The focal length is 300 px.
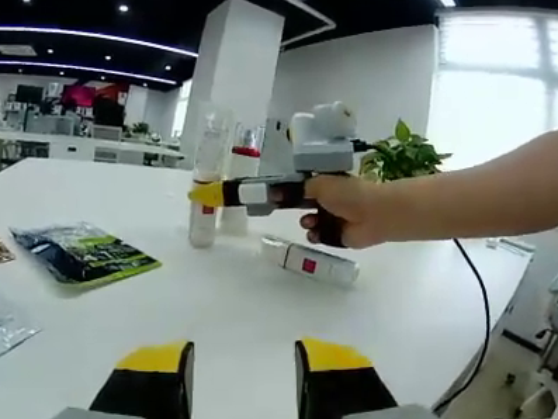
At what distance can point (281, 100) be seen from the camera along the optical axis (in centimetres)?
398.2

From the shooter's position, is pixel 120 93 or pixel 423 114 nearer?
pixel 423 114

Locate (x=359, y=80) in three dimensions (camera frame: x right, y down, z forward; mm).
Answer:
(917, -1395, 2978)

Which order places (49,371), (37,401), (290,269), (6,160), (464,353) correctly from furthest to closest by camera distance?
(6,160) → (290,269) → (464,353) → (49,371) → (37,401)

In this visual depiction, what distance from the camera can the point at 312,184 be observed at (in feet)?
0.96

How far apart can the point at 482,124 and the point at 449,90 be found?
0.46m

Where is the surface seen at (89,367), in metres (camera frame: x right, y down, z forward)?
(-0.100, 0.088, 0.121)

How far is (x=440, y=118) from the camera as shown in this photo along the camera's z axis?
2.30m

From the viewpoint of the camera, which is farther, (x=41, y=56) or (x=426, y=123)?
(x=41, y=56)

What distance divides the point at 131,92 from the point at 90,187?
205.46 inches

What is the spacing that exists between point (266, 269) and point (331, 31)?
12.277 feet

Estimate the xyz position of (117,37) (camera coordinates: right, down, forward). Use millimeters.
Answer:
(-2448, -2735, 3576)

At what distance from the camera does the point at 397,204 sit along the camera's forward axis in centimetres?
26.9

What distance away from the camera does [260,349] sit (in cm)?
18.6

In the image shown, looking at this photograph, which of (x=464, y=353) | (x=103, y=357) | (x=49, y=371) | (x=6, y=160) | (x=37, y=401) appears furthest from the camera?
(x=6, y=160)

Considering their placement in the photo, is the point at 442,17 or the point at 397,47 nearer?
the point at 442,17

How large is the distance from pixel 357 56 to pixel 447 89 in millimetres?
1184

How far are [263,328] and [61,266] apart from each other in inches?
7.08

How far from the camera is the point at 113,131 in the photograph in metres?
3.35

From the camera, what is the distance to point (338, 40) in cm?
320.9

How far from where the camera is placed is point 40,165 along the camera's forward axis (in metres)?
0.64

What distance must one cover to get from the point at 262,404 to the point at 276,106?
13.901 feet

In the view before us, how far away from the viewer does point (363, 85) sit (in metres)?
2.93
